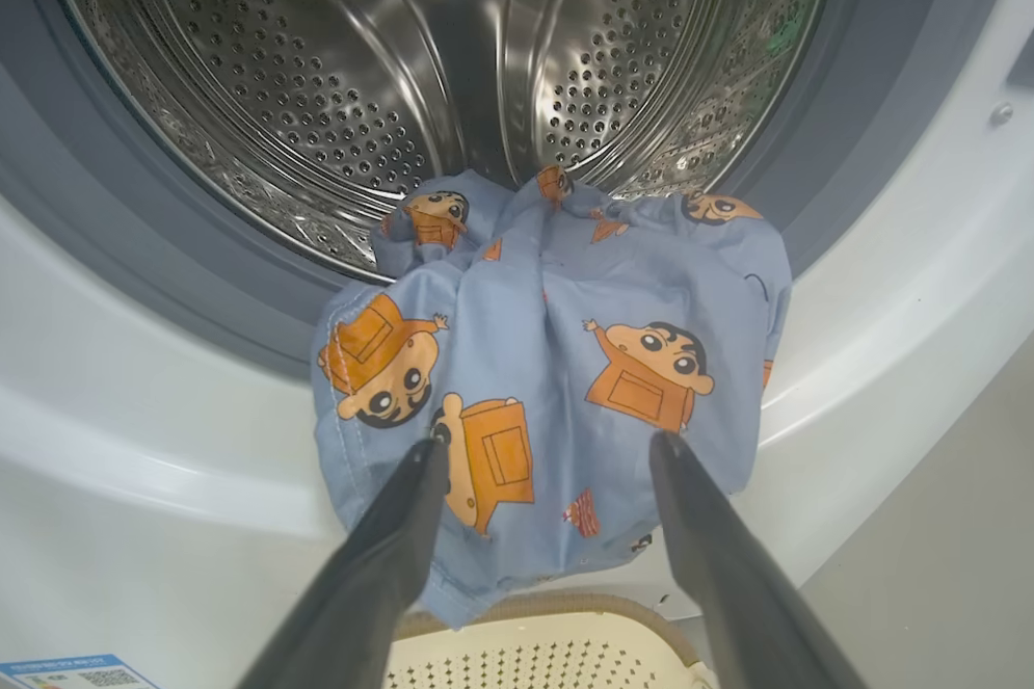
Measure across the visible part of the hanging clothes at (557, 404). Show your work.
Real span ≈ 16.6 cm
Edge pixels: (313, 358), (757, 443)
Span in the image = sqrt((757 - 313)^2 + (443 - 358)^2) = 452 px
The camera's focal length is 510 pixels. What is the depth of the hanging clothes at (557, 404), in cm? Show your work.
Depth = focal length * real span / span in the image = 510 * 16.6 / 452 = 18.7 cm
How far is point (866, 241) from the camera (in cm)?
22.7
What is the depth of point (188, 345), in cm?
18.6
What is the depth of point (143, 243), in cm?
16.3
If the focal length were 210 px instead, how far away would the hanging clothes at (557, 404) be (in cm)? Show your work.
Depth = focal length * real span / span in the image = 210 * 16.6 / 452 = 7.7 cm
